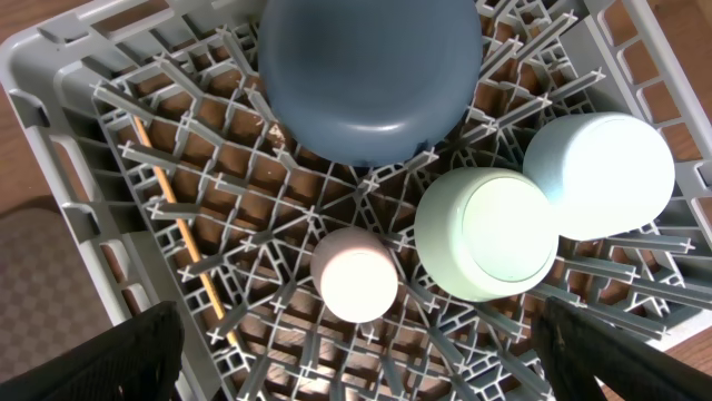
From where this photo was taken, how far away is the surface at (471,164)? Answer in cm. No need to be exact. Close to 37 centimetres.
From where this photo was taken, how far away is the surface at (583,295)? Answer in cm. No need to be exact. Close to 38 centimetres.
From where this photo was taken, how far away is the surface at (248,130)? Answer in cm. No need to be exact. Close to 37 centimetres.
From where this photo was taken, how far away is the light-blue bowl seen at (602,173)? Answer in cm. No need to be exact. Close to 29 centimetres.
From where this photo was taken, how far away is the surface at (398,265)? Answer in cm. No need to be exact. Close to 36 centimetres.
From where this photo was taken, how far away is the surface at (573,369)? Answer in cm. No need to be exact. Close to 8 centimetres.
